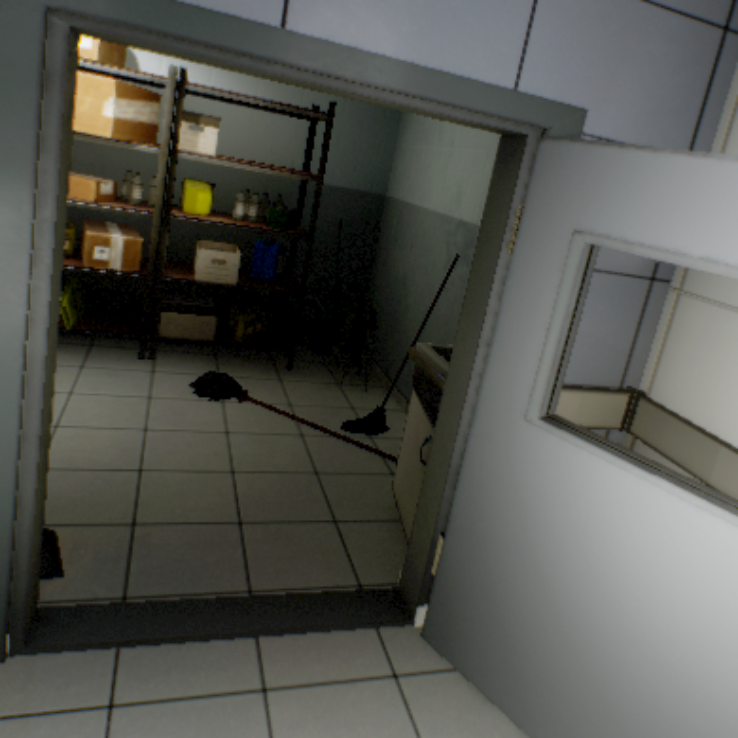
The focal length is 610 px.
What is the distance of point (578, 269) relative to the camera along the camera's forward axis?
192cm

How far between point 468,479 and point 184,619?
1231 millimetres

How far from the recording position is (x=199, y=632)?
2.44 meters

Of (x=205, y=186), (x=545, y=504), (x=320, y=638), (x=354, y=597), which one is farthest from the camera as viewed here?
(x=205, y=186)

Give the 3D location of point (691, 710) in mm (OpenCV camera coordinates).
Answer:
(932, 970, 1828)

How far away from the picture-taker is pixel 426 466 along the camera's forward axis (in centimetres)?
269

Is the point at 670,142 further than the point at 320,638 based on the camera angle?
No

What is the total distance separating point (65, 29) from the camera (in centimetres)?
159

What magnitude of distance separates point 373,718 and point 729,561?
132 centimetres

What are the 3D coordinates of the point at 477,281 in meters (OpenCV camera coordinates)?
(0.43, -0.35, 2.35)

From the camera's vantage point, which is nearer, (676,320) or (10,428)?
(10,428)

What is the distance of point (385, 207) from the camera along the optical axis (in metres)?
5.81

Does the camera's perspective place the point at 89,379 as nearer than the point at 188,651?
No

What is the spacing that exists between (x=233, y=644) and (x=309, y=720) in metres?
0.42

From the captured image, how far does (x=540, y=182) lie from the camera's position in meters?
1.99

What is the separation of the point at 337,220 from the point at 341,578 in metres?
3.73

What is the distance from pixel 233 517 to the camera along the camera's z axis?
321 cm

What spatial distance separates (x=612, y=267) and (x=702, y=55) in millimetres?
855

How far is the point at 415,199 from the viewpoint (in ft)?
16.7

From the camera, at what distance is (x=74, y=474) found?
3.32 m

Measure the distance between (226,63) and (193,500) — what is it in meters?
2.28

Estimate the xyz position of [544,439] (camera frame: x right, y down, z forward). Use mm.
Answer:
(603, 233, 2093)

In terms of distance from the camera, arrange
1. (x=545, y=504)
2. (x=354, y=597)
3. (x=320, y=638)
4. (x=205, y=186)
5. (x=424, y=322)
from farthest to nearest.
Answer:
(x=205, y=186) > (x=424, y=322) > (x=354, y=597) > (x=320, y=638) > (x=545, y=504)
